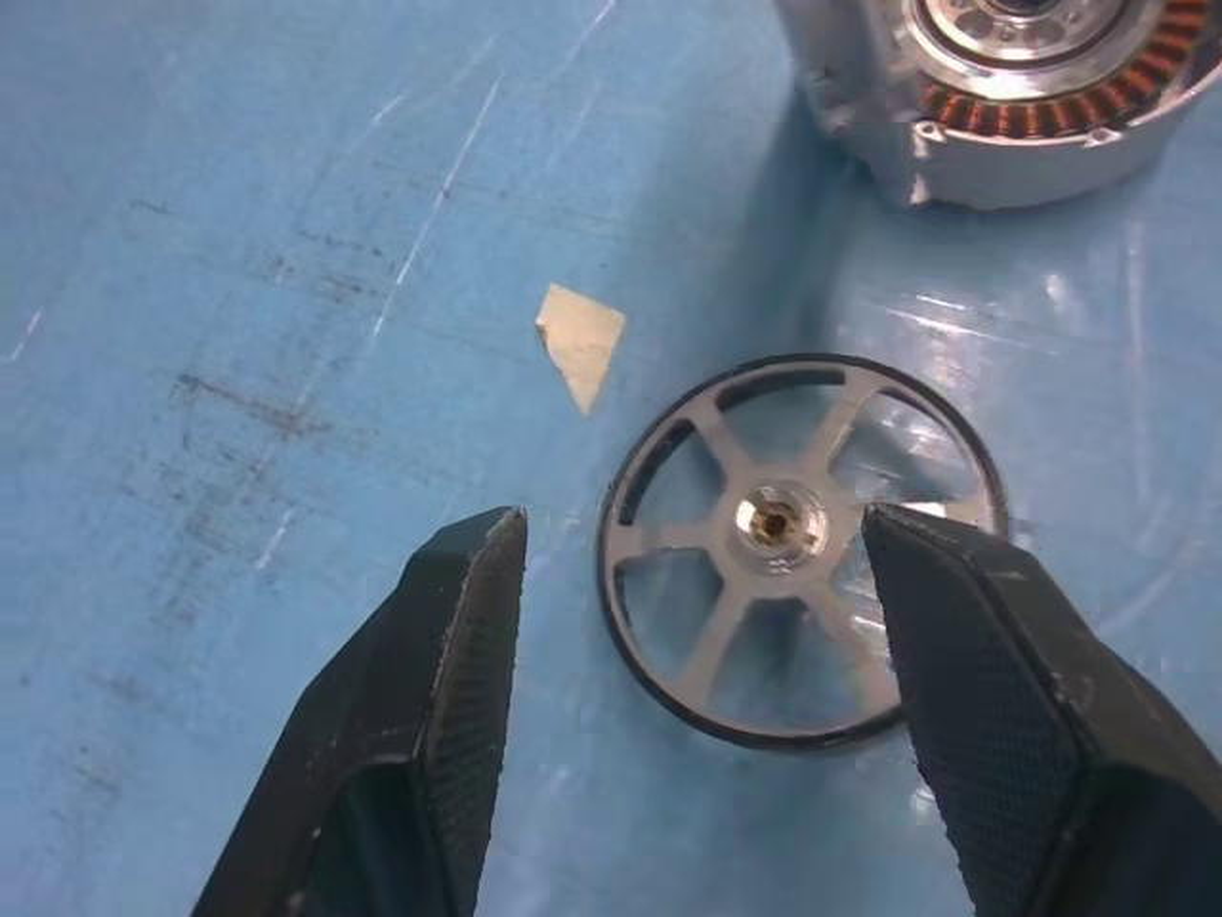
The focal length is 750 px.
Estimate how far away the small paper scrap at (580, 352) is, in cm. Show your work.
Actual size ≈ 2.1 cm
Opposite edges: (540, 337), (610, 364)
Size in the image = √((610 − 540)² + (364 − 337)²) = 75 px
Depth = focal length × actual size ÷ size in the image = 750 × 2.1 ÷ 75 = 21.0 cm
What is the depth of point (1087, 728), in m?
0.060
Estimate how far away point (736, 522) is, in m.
0.169
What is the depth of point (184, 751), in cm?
20.0
